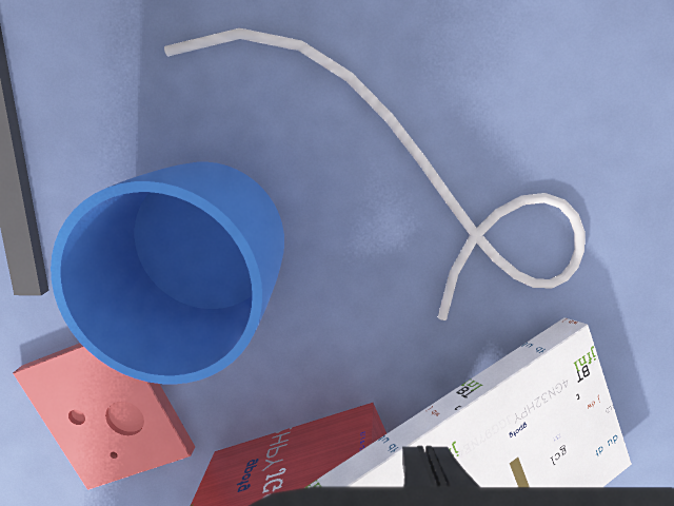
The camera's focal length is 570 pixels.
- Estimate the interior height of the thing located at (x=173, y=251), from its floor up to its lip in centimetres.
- 5.9 cm
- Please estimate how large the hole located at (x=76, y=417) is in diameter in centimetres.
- 0.9 cm
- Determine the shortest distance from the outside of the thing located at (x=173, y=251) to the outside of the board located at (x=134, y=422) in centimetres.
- 3.0 cm
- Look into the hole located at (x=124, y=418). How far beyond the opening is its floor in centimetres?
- 0.3 cm
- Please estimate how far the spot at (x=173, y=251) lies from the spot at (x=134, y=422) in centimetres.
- 10.3 cm
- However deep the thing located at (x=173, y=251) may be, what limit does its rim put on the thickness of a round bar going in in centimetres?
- 7.3 cm
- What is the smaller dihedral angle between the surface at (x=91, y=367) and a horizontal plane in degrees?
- 0°
